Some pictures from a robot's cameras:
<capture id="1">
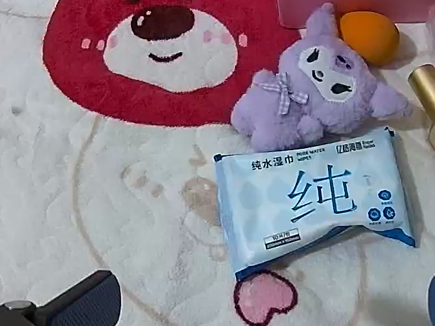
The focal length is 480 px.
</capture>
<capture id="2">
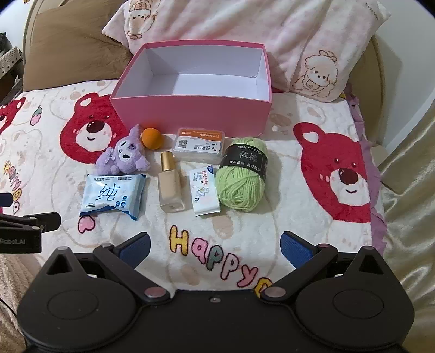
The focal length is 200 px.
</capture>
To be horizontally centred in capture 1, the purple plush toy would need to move left.
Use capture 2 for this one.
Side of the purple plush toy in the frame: left.
